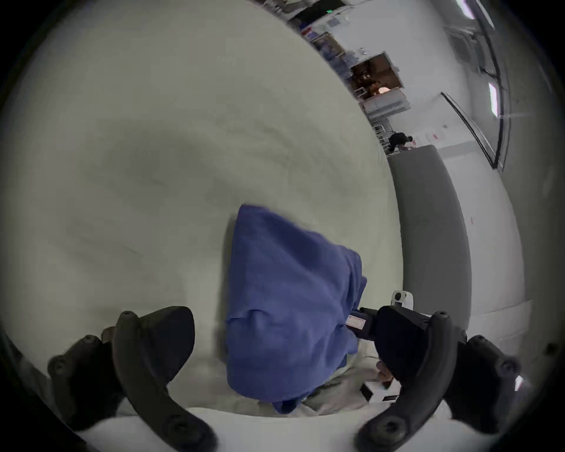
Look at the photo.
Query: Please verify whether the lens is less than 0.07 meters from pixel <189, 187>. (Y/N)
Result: N.
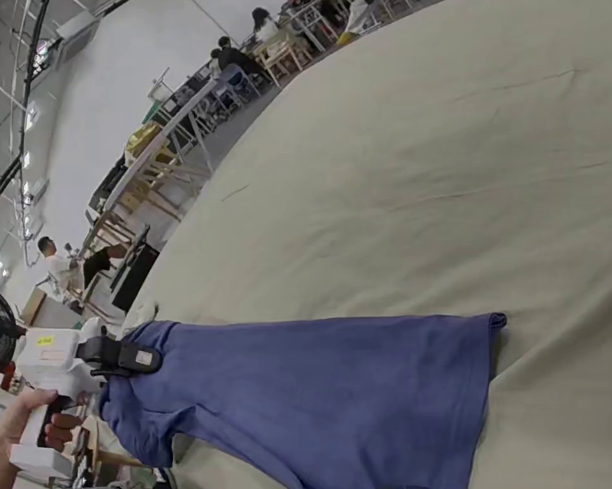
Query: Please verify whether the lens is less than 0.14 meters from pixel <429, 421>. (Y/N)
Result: N.
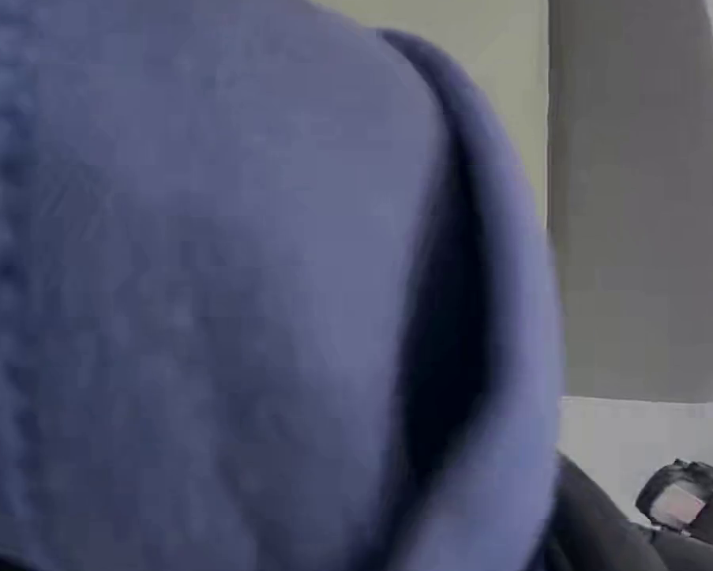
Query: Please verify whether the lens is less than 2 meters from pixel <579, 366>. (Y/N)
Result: Y.
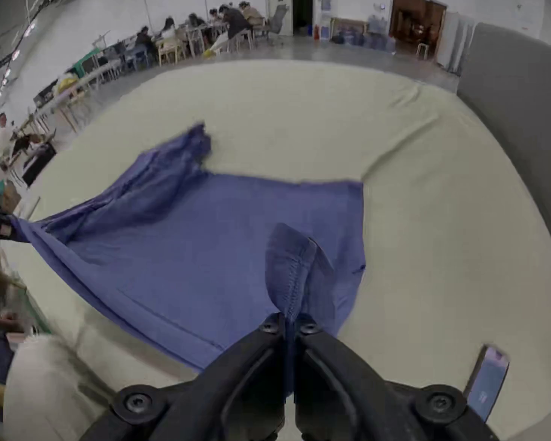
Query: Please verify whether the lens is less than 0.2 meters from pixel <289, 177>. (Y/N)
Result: N.
